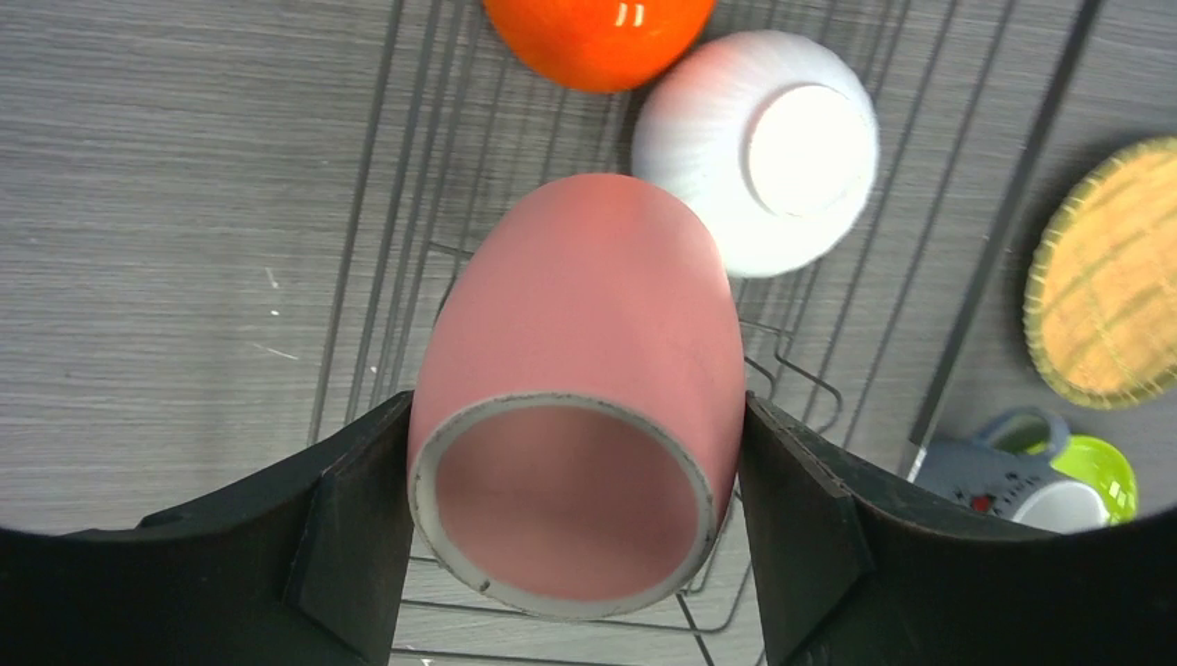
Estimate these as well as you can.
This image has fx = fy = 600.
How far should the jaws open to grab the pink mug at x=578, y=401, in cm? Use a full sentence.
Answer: A grasp on the pink mug at x=578, y=401 requires a jaw opening of about 6.5cm.
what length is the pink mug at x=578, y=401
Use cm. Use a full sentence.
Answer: Lengthwise, the pink mug at x=578, y=401 comes in at around 11.1cm.
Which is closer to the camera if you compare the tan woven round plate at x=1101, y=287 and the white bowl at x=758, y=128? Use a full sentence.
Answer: When the tan woven round plate at x=1101, y=287 and the white bowl at x=758, y=128 are compared by distance to the camera, the closer is the white bowl.
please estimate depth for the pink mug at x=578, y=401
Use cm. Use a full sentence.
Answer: In camera coordinates, the pink mug at x=578, y=401 has a depth of 9.9cm.
